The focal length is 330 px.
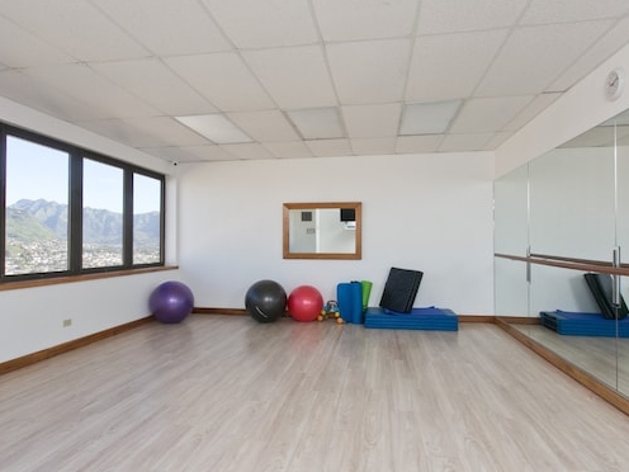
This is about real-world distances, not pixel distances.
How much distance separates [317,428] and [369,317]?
2.84 meters

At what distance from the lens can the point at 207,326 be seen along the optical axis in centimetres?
500

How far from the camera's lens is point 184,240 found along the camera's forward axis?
19.7ft

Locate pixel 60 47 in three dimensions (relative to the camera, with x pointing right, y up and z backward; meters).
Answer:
(-1.94, 1.43, -2.53)

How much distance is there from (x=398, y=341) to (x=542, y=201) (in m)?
2.44

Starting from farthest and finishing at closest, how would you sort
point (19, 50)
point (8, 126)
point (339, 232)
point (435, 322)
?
point (339, 232), point (435, 322), point (8, 126), point (19, 50)

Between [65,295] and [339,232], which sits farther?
[339,232]

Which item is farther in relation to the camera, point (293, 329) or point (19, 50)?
point (293, 329)

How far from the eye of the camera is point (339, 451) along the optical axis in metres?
1.94

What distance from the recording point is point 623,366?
8.68 ft

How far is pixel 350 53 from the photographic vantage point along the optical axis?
2.64 m

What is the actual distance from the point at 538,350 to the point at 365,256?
2636 mm

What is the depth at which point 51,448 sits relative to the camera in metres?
1.97

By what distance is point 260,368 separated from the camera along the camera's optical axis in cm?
329

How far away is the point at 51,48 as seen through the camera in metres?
2.55

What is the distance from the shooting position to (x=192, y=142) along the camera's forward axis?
486 centimetres

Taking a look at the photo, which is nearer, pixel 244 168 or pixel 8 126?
pixel 8 126

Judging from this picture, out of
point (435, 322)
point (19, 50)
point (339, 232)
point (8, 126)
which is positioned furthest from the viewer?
point (339, 232)

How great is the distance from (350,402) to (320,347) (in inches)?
57.8

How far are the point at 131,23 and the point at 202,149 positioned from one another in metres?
2.93

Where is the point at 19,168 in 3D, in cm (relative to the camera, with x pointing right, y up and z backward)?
(-323, 73, -359)

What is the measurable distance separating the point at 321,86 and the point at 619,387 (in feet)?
11.7

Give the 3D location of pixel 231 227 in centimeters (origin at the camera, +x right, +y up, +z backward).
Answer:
(-149, 13, -587)
